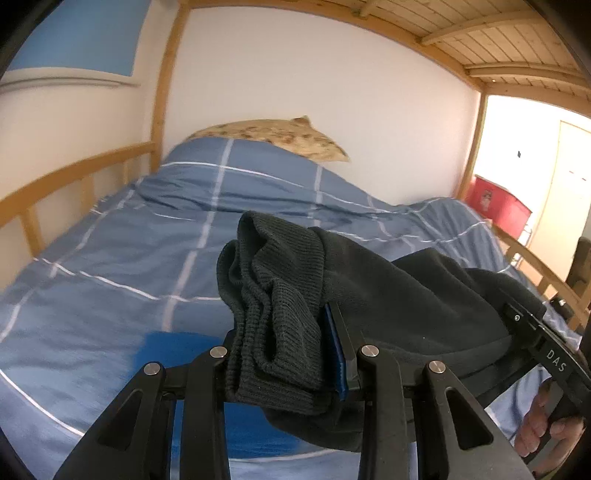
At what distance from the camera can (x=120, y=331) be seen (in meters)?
0.283

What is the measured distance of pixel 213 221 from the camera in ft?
2.031

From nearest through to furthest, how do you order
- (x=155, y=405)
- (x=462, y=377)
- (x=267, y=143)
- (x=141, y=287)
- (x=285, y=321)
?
(x=155, y=405) → (x=285, y=321) → (x=462, y=377) → (x=141, y=287) → (x=267, y=143)

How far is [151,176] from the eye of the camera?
2.142ft

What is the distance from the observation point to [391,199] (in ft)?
4.026

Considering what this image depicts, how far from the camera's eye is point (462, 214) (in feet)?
3.205

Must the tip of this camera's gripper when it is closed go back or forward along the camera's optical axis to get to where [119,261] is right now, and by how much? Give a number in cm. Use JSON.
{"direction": "forward", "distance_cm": 26.1}

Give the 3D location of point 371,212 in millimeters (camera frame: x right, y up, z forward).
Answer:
(342, 171, 953)

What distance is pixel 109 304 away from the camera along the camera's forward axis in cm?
30.8

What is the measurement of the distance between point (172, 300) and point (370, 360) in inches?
15.29

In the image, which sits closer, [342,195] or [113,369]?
[113,369]

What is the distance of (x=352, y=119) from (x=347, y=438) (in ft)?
4.085

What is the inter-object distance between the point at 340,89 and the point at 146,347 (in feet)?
4.144

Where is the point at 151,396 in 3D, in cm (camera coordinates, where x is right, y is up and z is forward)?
(-4.3, -4.4, 4.8)

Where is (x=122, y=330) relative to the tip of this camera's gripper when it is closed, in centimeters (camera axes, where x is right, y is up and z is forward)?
(-28.6, -9.8, 15.6)

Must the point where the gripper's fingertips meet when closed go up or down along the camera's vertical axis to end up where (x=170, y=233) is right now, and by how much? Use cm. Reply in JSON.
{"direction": "up", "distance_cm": 7.9}

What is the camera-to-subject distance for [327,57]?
83.8 centimetres

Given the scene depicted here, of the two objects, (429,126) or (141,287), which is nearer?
(141,287)

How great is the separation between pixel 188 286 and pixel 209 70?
3.569 feet

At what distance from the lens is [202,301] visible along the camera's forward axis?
1.257 feet

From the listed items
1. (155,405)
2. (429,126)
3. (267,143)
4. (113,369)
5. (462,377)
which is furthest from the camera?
(429,126)

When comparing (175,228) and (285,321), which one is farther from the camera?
(175,228)

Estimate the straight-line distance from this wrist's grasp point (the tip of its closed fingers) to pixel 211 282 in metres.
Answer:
0.337

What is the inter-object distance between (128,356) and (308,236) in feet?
1.103

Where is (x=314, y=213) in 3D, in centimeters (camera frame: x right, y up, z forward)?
(7.6, 13.4, 79.3)

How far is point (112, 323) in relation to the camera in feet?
0.938

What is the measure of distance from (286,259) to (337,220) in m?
0.730
